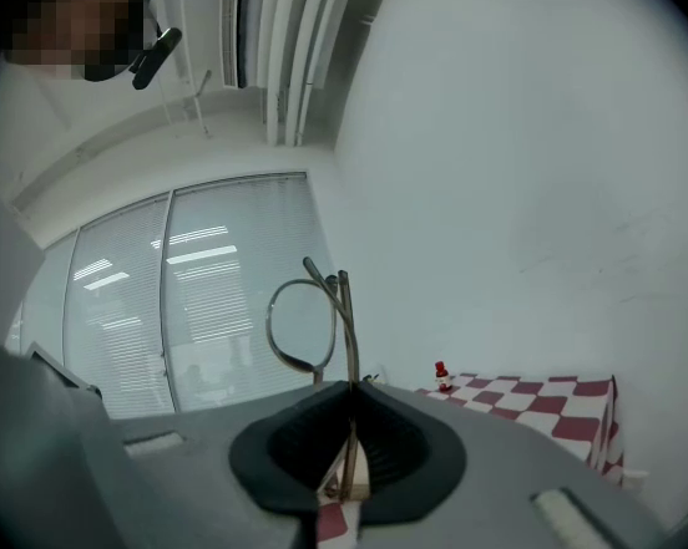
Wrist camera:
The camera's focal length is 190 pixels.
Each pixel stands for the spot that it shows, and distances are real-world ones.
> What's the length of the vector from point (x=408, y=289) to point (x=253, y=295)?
About 844 millimetres.
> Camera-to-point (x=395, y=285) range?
Approximately 963 millimetres.
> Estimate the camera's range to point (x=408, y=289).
864 millimetres or so.
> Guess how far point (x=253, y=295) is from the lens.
It's roughly 1025 millimetres from the lens.
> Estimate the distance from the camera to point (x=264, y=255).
1122 millimetres or so.
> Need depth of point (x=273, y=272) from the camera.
About 1101 millimetres from the camera.
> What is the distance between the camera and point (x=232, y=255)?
1074 millimetres.
